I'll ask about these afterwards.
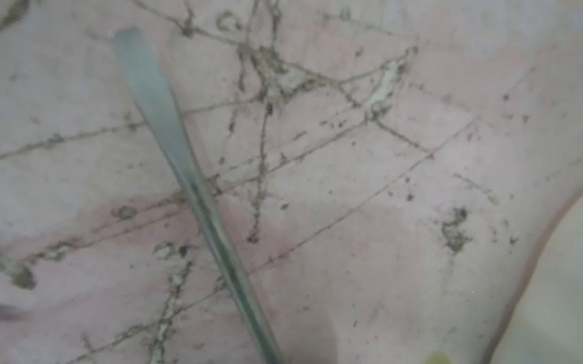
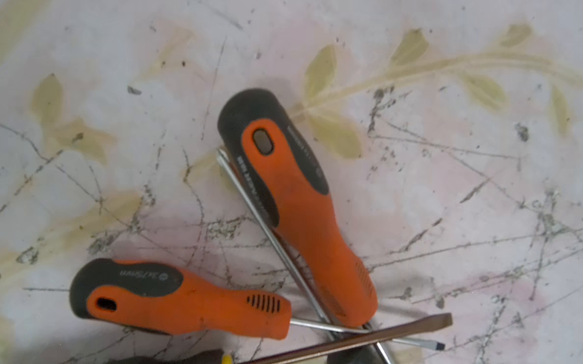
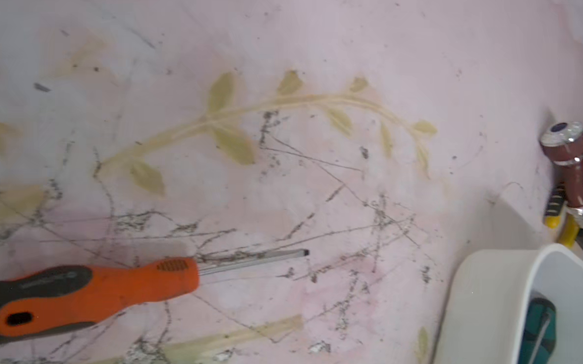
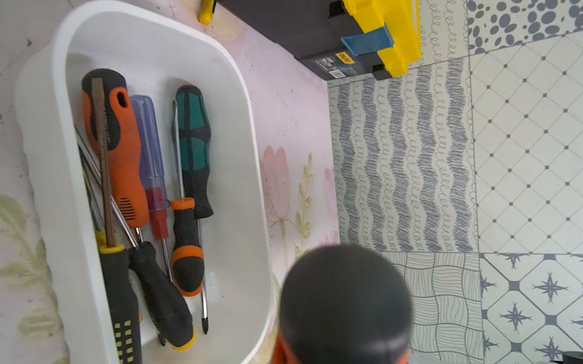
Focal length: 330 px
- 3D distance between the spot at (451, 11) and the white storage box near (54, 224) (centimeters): 72
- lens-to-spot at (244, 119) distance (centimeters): 30
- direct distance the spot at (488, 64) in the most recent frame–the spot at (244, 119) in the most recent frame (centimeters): 54
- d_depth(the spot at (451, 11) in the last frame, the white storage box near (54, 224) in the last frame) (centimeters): 47
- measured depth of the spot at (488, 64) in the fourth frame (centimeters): 62
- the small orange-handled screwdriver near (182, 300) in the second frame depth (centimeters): 12
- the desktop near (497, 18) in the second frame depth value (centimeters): 17
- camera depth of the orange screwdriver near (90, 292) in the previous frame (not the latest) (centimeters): 13
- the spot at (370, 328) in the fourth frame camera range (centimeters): 5
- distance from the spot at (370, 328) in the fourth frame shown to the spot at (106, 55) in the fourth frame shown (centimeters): 26
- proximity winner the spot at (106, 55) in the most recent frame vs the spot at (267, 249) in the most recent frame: spot at (106, 55) in the most recent frame
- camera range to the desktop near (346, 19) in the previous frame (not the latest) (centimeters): 24
